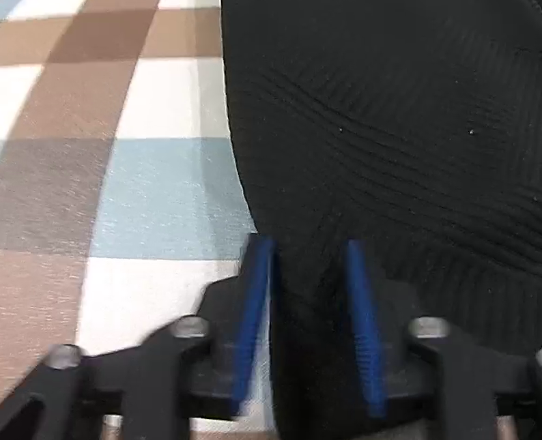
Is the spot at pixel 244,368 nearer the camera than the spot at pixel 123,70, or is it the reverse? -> the spot at pixel 244,368
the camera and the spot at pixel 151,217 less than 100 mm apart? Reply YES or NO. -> NO
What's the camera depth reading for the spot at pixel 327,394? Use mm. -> 116 mm
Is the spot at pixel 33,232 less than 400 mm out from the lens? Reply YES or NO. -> YES
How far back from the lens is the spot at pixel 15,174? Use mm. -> 195 mm
